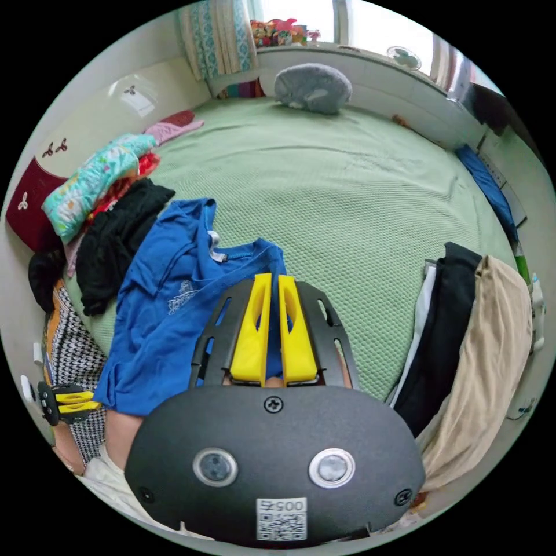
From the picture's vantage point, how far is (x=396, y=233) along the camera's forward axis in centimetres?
23.0

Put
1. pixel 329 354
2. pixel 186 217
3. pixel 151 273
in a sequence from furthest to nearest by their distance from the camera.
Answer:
1. pixel 186 217
2. pixel 151 273
3. pixel 329 354

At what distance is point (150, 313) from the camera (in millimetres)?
214

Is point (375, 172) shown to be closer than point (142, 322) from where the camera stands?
No

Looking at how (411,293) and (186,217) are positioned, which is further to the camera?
(186,217)

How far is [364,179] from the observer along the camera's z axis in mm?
279

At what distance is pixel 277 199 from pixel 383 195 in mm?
215

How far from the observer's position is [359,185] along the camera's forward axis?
0.888 feet

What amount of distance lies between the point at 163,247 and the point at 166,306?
0.105 m

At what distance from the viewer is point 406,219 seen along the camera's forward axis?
238 millimetres

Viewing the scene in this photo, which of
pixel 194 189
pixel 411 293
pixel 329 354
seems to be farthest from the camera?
pixel 194 189

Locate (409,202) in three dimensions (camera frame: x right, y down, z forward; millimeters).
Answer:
(277, -166, 253)

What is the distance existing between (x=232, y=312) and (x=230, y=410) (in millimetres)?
50

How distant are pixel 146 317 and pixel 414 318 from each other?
419 millimetres

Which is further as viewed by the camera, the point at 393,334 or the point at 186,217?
the point at 186,217

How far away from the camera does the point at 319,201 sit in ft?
0.857

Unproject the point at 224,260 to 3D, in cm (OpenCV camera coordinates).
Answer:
(-8.2, -3.0, 23.0)

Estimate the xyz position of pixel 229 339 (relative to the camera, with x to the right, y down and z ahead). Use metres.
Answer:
(-0.024, 0.027, 0.070)

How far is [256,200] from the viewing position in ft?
0.888

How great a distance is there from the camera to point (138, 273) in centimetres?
22.7

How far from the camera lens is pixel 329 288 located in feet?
0.684

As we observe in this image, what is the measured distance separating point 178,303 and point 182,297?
12 mm

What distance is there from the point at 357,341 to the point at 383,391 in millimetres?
83
